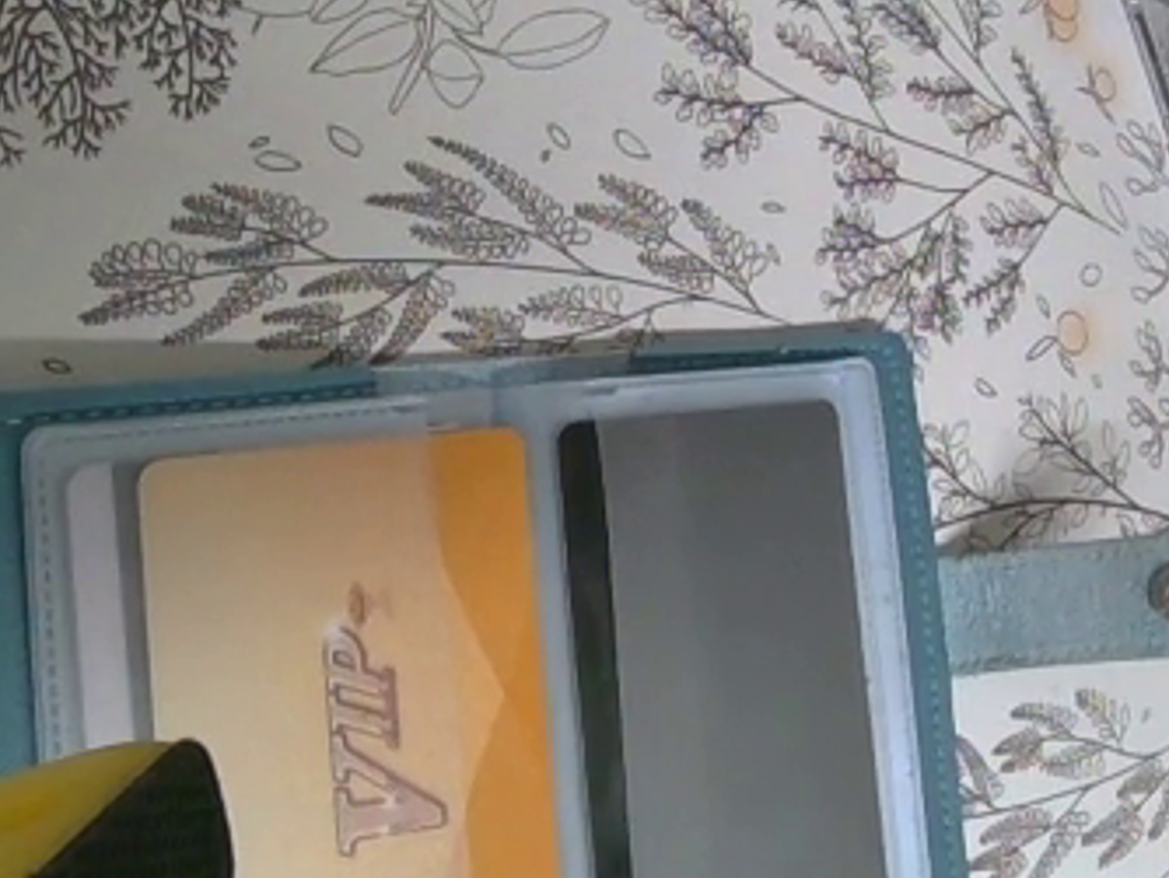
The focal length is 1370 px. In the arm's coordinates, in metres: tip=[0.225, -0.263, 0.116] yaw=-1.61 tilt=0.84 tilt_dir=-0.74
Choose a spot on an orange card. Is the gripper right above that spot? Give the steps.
Orange card: pixel (341, 596)
Spot straight below the gripper: (273, 681)
Offset right in the picture ~ 0.009 m
Offset up in the picture ~ 0.010 m
Picture right, in the arm's axes = (cos(yaw), sin(yaw)) = (cos(-1.61), sin(-1.61)) = (-0.039, -0.999)
Picture up, in the arm's axes = (-sin(yaw), cos(yaw)) = (0.999, -0.039)
Move = offset right * picture right + offset up * picture up = 0.009 * (-0.039, -0.999) + 0.010 * (0.999, -0.039) = (0.010, -0.009) m
New position = tip + move = (0.225, -0.263) + (0.010, -0.009) = (0.235, -0.272) m
Distance to move = sqrt(0.010**2 + (-0.009)**2) = 0.013 m
Lined up (within 0.02 m)? 0.013 < 0.02, so yes
